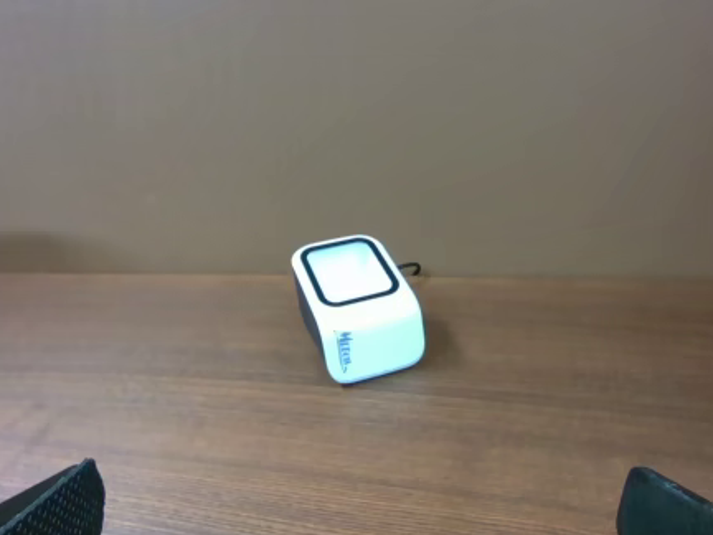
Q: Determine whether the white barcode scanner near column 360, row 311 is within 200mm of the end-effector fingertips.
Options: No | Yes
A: No
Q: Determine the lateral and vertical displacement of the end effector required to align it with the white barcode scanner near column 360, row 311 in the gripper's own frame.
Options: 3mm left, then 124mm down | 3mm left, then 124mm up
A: 3mm left, then 124mm down
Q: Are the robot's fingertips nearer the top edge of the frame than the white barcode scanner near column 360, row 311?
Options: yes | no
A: no
